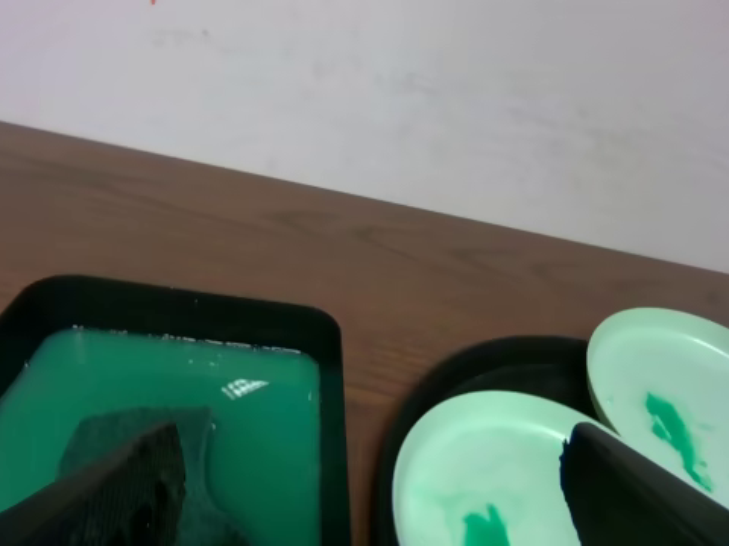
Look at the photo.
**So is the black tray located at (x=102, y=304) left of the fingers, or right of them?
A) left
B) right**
A

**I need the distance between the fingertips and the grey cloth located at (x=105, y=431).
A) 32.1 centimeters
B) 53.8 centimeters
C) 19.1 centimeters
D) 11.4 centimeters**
C

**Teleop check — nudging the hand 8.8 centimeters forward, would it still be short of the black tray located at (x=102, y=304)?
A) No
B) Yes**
B

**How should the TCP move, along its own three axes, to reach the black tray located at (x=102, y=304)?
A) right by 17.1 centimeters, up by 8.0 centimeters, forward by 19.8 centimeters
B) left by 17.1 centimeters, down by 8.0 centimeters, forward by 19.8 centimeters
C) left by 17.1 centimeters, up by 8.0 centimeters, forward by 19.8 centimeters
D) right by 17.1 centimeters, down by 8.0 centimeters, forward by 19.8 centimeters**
B

